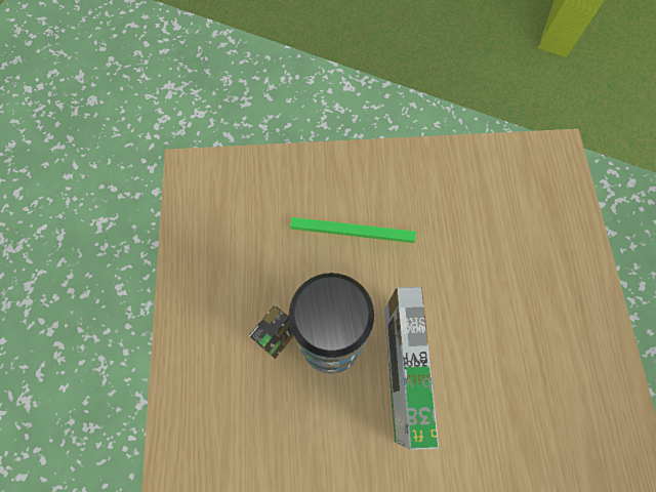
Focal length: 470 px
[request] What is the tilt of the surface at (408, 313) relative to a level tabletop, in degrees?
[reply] 0
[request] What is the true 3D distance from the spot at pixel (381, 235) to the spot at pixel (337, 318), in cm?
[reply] 16.8
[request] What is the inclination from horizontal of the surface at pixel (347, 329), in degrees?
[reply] 0
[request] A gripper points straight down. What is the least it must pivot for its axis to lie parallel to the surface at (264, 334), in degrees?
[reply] 89
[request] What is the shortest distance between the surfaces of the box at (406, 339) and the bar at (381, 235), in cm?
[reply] 6.4
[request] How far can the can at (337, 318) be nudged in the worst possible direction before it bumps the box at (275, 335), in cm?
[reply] 0.5
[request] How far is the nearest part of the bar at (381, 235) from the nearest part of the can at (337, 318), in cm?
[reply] 7.5
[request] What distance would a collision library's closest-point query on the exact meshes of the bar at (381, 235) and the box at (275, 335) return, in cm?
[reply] 8.9
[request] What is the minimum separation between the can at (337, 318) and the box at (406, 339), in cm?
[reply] 2.2
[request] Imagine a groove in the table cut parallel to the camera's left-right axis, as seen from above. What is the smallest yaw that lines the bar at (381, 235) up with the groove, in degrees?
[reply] 7
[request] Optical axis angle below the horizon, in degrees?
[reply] 71
